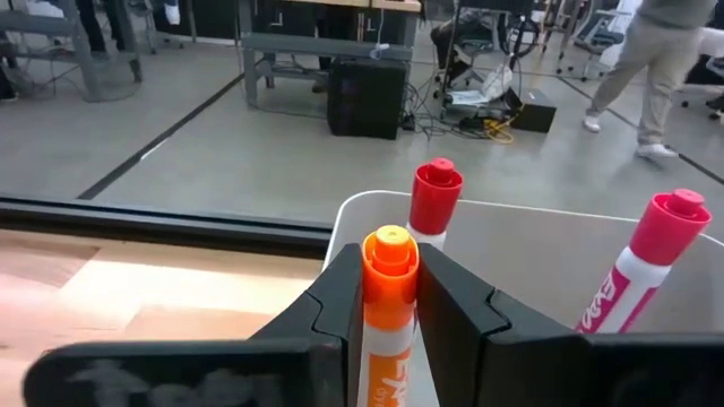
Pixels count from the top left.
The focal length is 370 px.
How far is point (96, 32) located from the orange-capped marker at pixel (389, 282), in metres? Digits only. 3.734
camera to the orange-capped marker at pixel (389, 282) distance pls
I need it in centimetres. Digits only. 9.3
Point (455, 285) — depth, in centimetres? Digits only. 7.7
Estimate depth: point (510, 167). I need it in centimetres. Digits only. 236.3
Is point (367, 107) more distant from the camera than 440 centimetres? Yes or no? no
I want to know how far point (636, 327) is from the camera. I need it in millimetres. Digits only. 212
